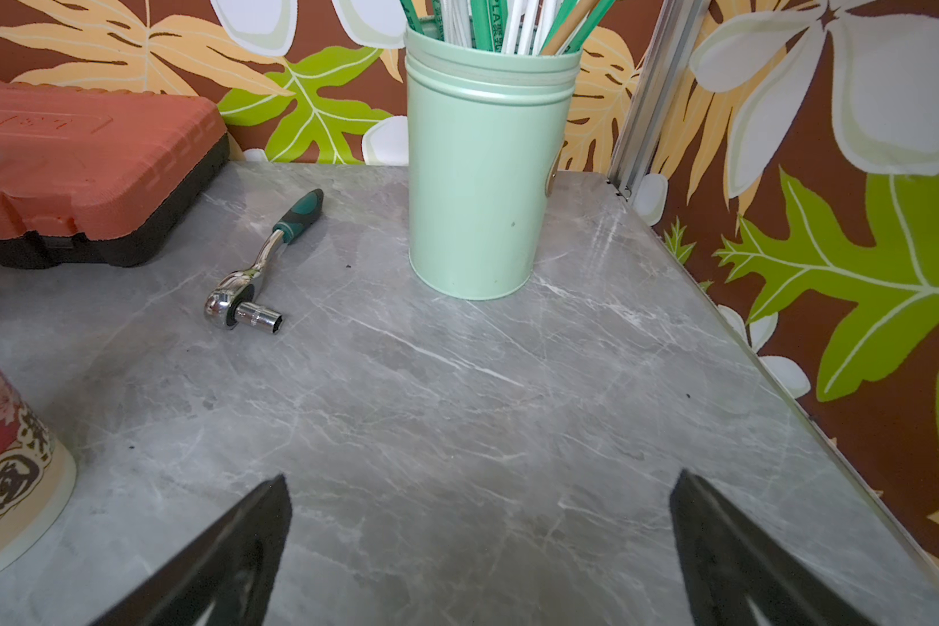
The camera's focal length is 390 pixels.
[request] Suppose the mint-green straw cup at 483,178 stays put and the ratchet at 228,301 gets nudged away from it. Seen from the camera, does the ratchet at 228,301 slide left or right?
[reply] Left.
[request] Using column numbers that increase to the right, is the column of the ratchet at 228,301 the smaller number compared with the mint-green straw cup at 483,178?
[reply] Yes.
